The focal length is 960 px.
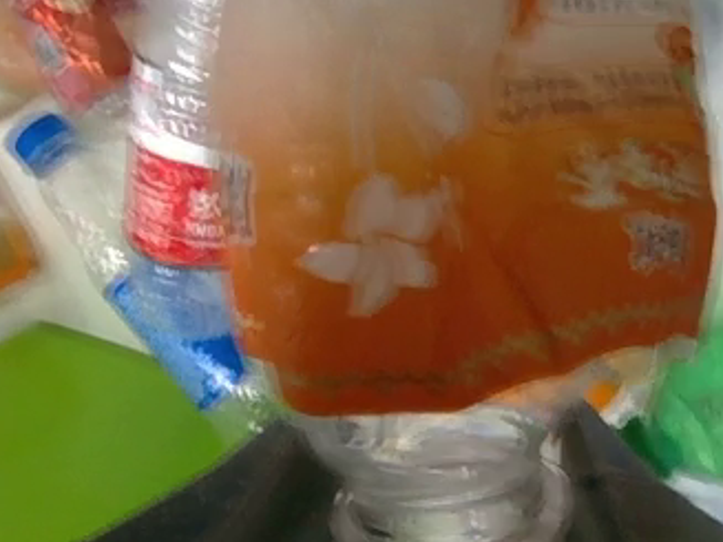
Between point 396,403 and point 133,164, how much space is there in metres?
0.334

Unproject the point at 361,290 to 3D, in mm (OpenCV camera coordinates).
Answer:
(0, 2, 85)

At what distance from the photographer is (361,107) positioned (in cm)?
8.4

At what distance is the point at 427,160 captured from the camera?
0.087 metres

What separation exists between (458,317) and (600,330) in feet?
0.056

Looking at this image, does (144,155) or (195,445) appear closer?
(144,155)

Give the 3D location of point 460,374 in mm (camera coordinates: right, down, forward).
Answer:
(9, 10, 89)

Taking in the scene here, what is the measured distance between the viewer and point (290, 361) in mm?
87

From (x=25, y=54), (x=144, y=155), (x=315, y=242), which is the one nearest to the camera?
(x=315, y=242)

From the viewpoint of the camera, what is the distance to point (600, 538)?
0.090 m

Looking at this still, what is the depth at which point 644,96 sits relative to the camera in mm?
100

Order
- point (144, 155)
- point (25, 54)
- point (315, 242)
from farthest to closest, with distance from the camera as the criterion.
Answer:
point (25, 54)
point (144, 155)
point (315, 242)

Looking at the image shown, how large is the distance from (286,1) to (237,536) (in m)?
0.049

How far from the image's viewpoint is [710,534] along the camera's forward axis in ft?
0.284

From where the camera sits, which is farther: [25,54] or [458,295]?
[25,54]

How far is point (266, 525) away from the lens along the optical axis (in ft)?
0.310

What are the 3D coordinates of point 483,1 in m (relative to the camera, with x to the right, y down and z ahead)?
(0.012, -0.026, 0.092)

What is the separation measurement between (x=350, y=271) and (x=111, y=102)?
35.4cm

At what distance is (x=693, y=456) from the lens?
344 millimetres

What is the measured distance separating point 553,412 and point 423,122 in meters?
0.034

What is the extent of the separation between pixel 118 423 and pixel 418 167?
48.4cm

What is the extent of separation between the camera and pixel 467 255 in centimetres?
8.8

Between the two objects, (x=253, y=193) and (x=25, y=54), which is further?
(x=25, y=54)
